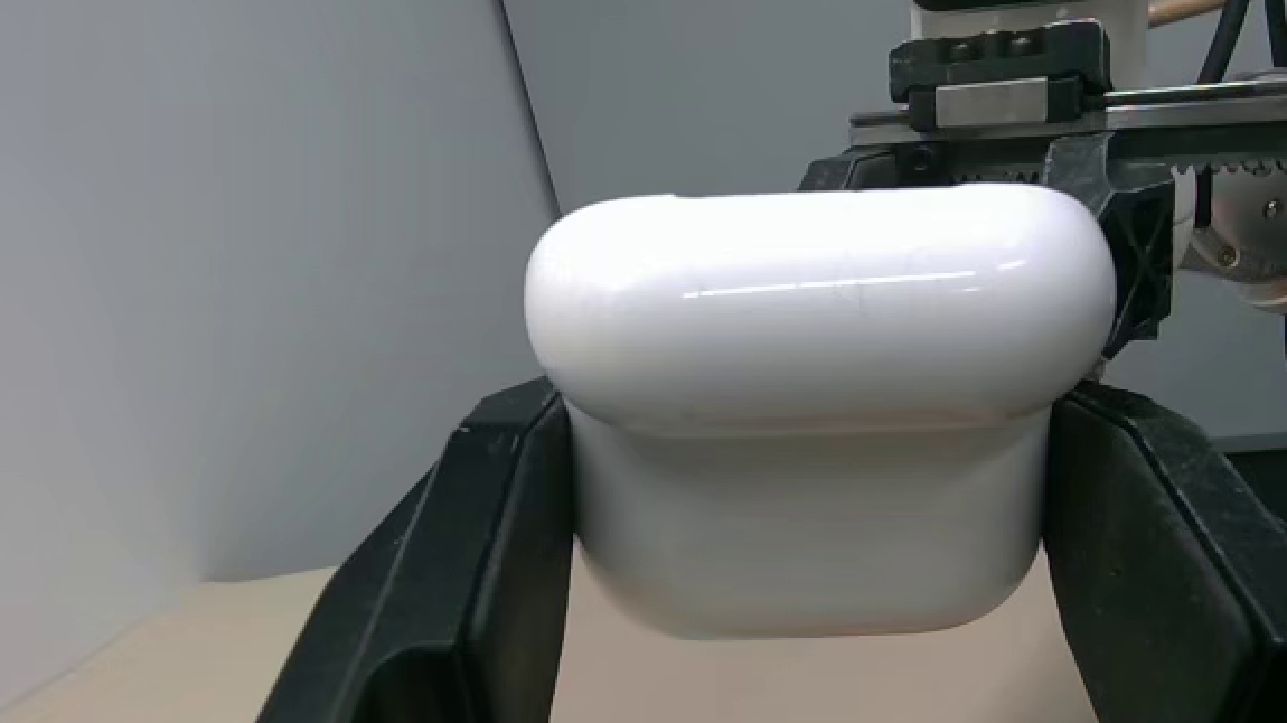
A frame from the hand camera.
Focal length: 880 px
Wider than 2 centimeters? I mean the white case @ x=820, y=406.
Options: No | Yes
Yes

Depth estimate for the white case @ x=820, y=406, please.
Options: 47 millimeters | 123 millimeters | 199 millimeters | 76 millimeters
76 millimeters

